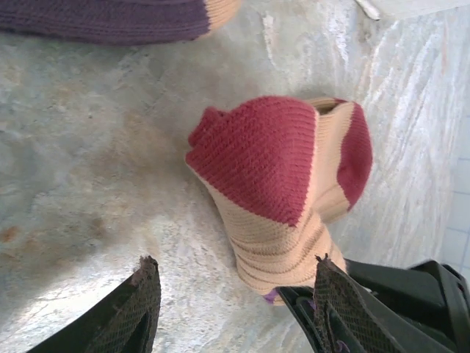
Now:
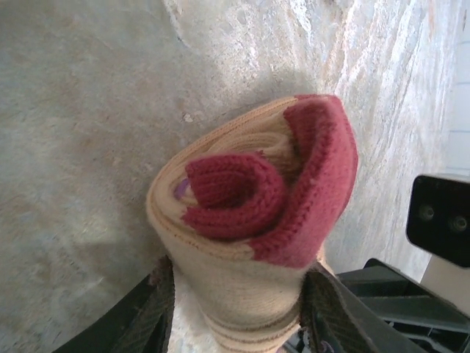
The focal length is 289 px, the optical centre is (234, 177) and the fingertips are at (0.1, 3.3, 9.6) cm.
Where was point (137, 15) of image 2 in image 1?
[251, 44]
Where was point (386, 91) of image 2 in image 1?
[401, 112]
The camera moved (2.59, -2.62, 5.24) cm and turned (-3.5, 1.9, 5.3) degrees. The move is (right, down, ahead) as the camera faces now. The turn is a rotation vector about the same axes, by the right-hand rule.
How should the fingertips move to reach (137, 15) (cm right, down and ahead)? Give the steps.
Same point in image 1: (251, 44)
Lens distortion: small
Corrected for the turn = (251, 44) rotated by (3.5, -1.9, -5.3) degrees = (228, 21)
Parallax in x = 228 - 137 = 91 px
Pixels from centre = 228 - 234 = -6 px
Depth = (focal length × move right - pixels from centre × move ahead) / parallax = (289 × 2.59 - (-6) × 5.24) / 91 = (748.51 - (-31.44)) / 91 = 779.95 / 91 = 8.6 cm
Right of the camera = (x - centre x) × depth / focal length = (137 - 234) × 8.6 / 289 = -2.9 cm
Down from the camera = (y - centre y) × depth / focal length = (15 - 177) × 8.6 / 289 = -4.8 cm
Offset = (right, down, depth) - fingertips = (-2.9, -4.8, 8.6) - (0.1, 3.3, 9.6) = (-3.0, -8.1, -1.0) cm
Would the fingertips close on that exact spot? no
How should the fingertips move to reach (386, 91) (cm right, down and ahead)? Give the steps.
Same point in image 1: (401, 112)
Lens distortion: small
Corrected for the turn = (401, 112) rotated by (3.5, -1.9, -5.3) degrees = (384, 80)
Parallax in y = 80 - 91 = -11 px
Pixels from centre = 80 - 177 = -97 px
Depth = (focal length × move down - pixels from centre × move ahead) / parallax = (289 × (-2.62) - (-97) × 5.24) / (-11) = (-757.18 - (-508.28)) / (-11) = -248.9 / (-11) = 22.6 cm
Right of the camera ≈ 12.1 cm
Down from the camera ≈ -6.8 cm
Offset = (right, down, depth) - fingertips = (12.1, -6.8, 22.6) - (0.1, 3.3, 9.6) = (12.0, -10.1, 13.0) cm
Would the fingertips close on that exact spot? no
